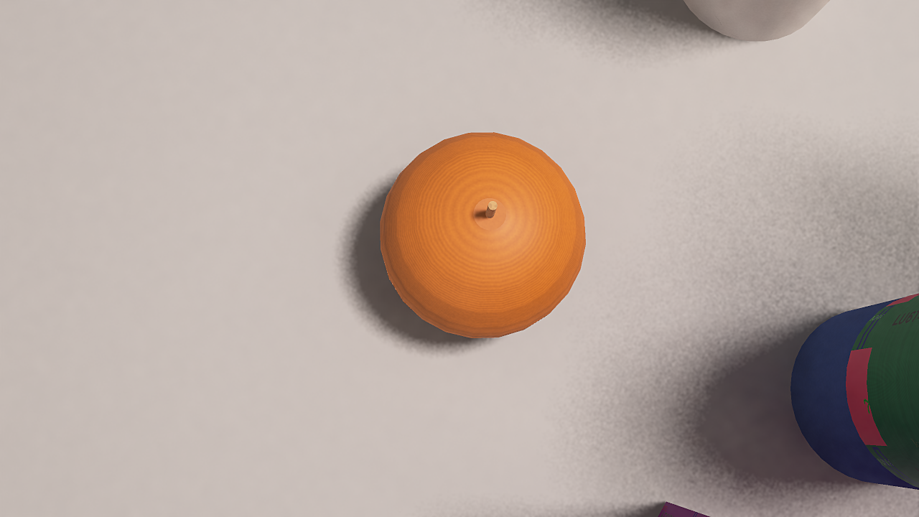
1. Estimate the distance that separates pixel column 570, row 266 and pixel column 389, row 174. In cm, please. Answer in a sentence.
Between pixel column 570, row 266 and pixel column 389, row 174, the distance is 8.2 centimeters.
2. Hey, which is nearer the camera, pixel column 734, row 9 or pixel column 570, row 266? Answer in a sentence.
Between pixel column 570, row 266 and pixel column 734, row 9, the nearer to the camera turns out to be pixel column 570, row 266.
3. is pixel column 848, row 314 closer than 20 centimeters to the camera
Yes or no?
No.
4. Now find how far pixel column 734, row 9 is from pixel column 791, row 22. In cm, please. Answer in a sentence.
As the crow flies, pixel column 791, row 22 to pixel column 734, row 9 is 2.2 centimeters.
5. How far is pixel column 897, row 383 from where the picture was taken in cm? Answer in a sentence.
The estimated depth of pixel column 897, row 383 from the camera is 23.4 centimeters.
6. More than 10 centimeters between the camera and pixel column 822, row 66? Yes or no?
Yes.
7. what depth is pixel column 791, row 22 at
In cm, please. Answer in a sentence.
Looking through the camera, pixel column 791, row 22 is about 31.1 centimeters away.
